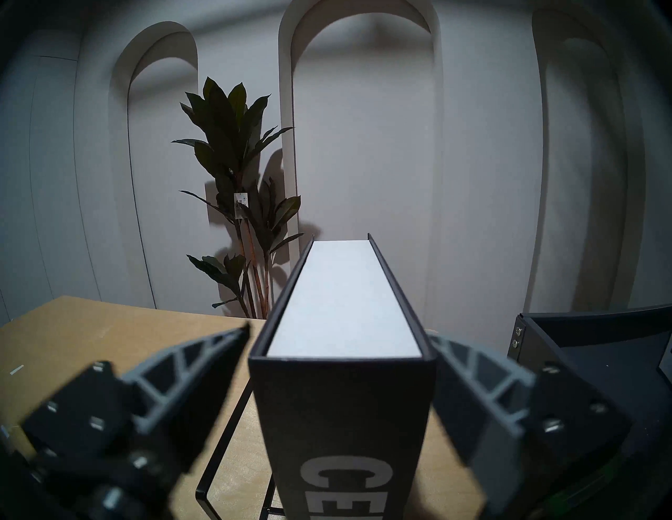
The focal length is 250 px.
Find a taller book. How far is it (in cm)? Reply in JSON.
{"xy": [355, 414], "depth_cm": 6.1}
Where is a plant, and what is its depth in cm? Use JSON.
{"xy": [227, 123], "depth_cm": 103.0}
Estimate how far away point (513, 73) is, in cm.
99.1
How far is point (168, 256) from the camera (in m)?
1.83
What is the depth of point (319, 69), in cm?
132.5
